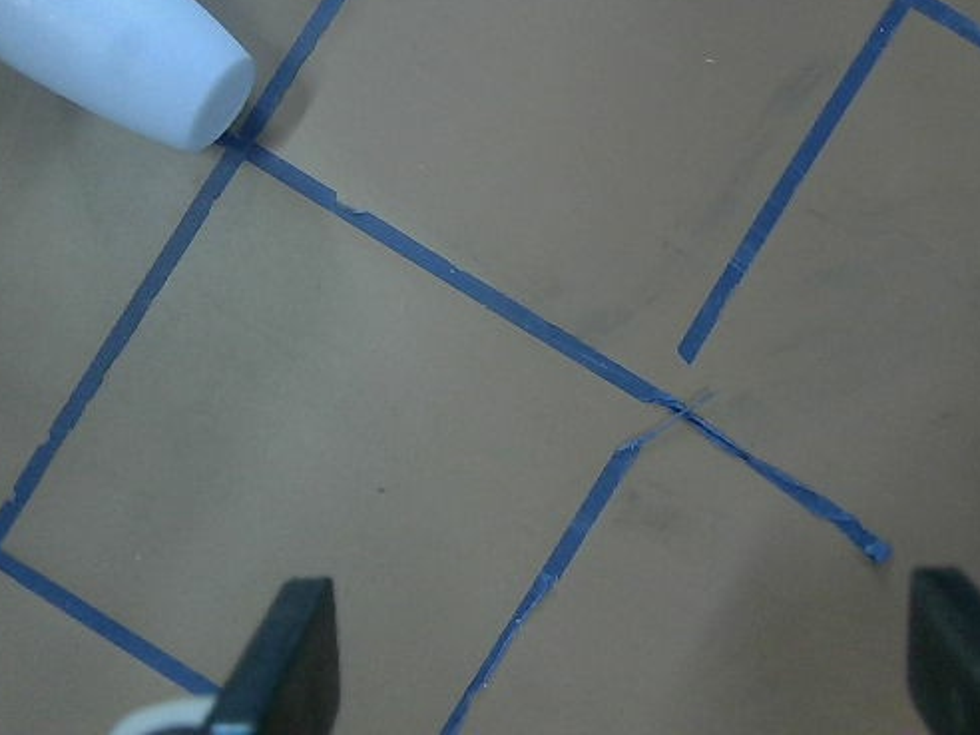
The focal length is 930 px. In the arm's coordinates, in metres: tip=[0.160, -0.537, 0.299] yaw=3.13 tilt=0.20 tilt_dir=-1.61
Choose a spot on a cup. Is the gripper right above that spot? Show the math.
Cup: pixel (68, 6)
Going straight down, the gripper lands at: (576, 434)
Error right in the image ≈ -0.215 m
Error up in the image ≈ 0.193 m
Image right, in the arm's axes = (cos(yaw), sin(yaw)) = (cos(3.13), sin(3.13)) = (-1.000, 0.012)
Image up, in the arm's axes = (-sin(yaw), cos(yaw)) = (-0.012, -1.000)
Move = error right × image right + error up × image up = -0.215 × (-1.000, 0.012) + 0.193 × (-0.012, -1.000) = (0.213, -0.196) m
New position = tip + move = (0.160, -0.537) + (0.213, -0.196) = (0.373, -0.733) m
Distance to move = √(0.213² + (-0.196)²) = 0.289 m
Lined up (within 0.02 m)? 0.289 ≥ 0.02, so no
